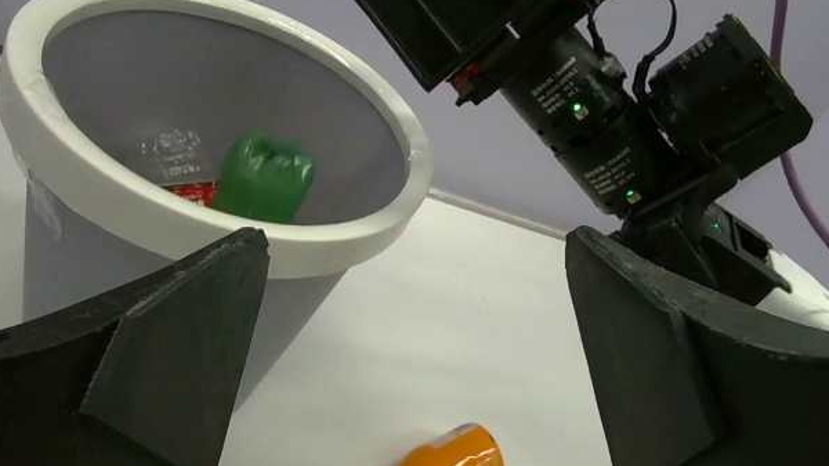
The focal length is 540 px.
[request] Which way, and how far, should the hand shift sideways to be centered on the green bottle at pixel 264,176?
[reply] Left by 10.4 centimeters.
[request] Along the gripper's forward direction, how far do the fingertips have left to the green bottle at pixel 264,176?
[reply] 13.6 centimeters.
